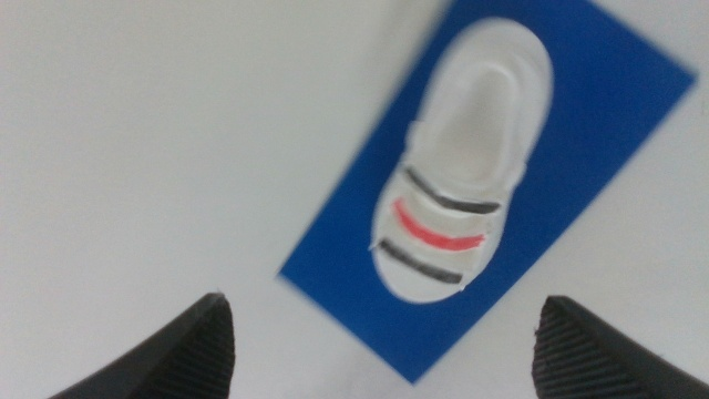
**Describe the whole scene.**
A white shoe-shaped object with dark and red stripes sits on a blue rectangle. The surface around it is plain and pale. Two dark gripper fingers reach in from the bottom corners.

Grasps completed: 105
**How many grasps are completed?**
105 grasps

**Checking: how far is the spot at (127, 104) from my camera right now? Answer in cm. Reply in plain English.**
27.8 centimeters from the camera.

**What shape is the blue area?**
It is a rectangle, lying at an angle.

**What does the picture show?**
It shows a small white shoe-like item with stripes on a blue rectangle, seen from above between two dark gripper fingers.

**Is the point at (604, 133) nearer the camera than the spot at (586, 313), or is it the reverse? Reply in plain English.**
The spot at (586, 313).

